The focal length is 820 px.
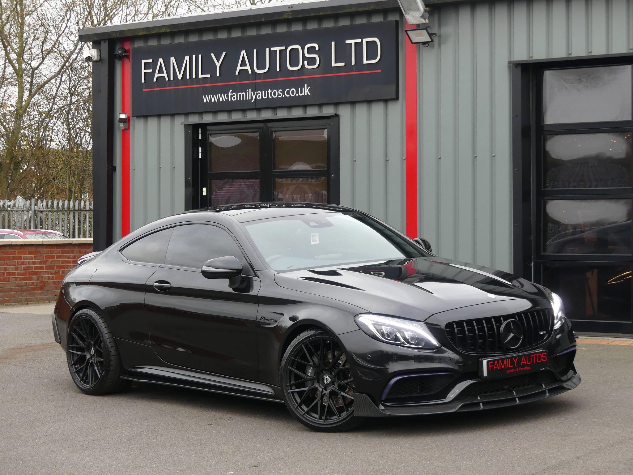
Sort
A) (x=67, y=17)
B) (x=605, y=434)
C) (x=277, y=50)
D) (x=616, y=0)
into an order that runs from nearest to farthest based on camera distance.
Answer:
(x=605, y=434), (x=616, y=0), (x=277, y=50), (x=67, y=17)

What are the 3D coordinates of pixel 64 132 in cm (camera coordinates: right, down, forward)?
(-971, -406, 3142)

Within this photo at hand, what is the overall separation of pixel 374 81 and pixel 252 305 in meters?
5.76

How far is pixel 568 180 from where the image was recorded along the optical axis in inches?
388

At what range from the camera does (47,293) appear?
15938mm

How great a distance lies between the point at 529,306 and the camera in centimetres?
526

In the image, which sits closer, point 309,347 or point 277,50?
point 309,347

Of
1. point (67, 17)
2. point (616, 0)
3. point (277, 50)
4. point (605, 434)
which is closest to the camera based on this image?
point (605, 434)

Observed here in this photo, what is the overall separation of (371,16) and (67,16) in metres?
22.3

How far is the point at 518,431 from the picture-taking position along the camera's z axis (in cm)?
493

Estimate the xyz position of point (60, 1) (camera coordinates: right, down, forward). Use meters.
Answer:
(-9.39, -8.66, 29.89)

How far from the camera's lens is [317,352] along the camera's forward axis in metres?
5.21

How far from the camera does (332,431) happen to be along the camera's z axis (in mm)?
5137

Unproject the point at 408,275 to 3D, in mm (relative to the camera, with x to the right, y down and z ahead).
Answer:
(622, 258, 5520)

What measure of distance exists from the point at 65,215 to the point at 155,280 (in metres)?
13.7

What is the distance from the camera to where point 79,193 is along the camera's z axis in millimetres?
31734

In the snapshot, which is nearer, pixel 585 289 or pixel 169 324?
pixel 169 324

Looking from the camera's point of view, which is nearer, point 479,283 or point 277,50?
point 479,283

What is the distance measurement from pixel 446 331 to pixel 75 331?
3689mm

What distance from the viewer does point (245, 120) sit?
11.6 meters

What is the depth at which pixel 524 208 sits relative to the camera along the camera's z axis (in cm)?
988

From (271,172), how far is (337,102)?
4.73 ft

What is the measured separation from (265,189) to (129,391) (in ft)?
16.4
